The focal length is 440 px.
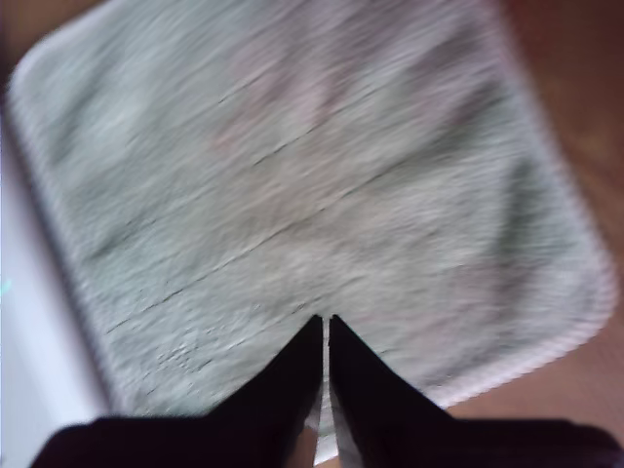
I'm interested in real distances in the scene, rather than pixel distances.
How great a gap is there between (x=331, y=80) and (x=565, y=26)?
12.3 cm

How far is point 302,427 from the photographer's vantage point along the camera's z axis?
9.0cm

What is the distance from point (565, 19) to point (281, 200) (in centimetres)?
17.4

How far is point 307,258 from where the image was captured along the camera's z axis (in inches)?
9.42

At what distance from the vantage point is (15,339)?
0.266 metres

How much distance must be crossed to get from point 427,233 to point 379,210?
0.091 feet

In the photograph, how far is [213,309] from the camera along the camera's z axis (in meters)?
0.247

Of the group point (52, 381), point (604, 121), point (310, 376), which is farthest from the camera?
point (52, 381)

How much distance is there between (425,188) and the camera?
0.232m

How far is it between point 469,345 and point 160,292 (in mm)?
173

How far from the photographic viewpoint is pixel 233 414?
7.8 centimetres

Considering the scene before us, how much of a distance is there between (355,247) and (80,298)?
166mm

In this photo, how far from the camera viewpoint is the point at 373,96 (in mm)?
233

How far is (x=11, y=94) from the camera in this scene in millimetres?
268

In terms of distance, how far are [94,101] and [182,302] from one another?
128 millimetres

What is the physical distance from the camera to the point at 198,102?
24.4 centimetres

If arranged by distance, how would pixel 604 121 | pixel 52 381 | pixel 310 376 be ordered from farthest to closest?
1. pixel 52 381
2. pixel 604 121
3. pixel 310 376

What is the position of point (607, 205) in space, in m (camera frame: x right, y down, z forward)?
(0.148, -0.016, 0.227)

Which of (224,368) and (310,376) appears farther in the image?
(224,368)

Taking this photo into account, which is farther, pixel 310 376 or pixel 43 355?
pixel 43 355

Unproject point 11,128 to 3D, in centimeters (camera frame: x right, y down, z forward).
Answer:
(-18.8, -6.6, 27.0)

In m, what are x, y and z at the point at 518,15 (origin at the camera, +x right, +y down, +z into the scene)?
(0.104, -0.115, 0.230)

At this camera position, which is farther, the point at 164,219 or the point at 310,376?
the point at 164,219
